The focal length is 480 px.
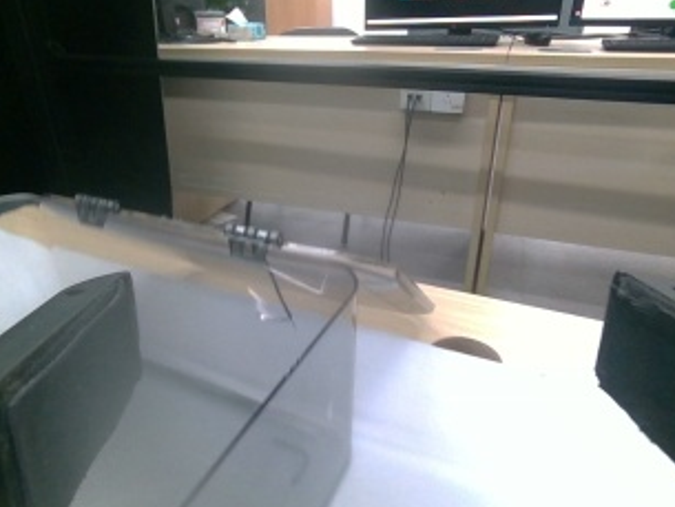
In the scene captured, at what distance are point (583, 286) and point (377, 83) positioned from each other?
1.074 metres

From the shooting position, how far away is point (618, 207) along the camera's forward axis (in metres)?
1.270

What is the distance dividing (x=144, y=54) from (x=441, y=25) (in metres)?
0.919

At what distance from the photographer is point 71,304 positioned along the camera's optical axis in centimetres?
7.7

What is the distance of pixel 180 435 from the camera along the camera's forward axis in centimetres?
24.4

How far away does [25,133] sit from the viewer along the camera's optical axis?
52.51 inches

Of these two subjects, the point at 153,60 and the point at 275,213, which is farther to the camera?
the point at 275,213

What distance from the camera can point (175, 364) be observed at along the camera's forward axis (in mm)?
290

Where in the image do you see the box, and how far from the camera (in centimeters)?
(189, 357), 29.1 centimeters

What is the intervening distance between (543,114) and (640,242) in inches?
17.01

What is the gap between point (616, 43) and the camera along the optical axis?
1274 millimetres

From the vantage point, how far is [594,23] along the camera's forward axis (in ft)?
4.463

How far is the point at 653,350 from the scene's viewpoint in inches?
3.09

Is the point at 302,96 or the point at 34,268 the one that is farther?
the point at 302,96

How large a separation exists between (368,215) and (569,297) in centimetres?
70.2

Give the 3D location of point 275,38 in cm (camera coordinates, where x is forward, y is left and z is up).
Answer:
(171.0, 22.2, 76.7)

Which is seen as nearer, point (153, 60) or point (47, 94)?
point (153, 60)

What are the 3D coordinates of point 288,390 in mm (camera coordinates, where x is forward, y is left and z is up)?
(146, 15, -42)
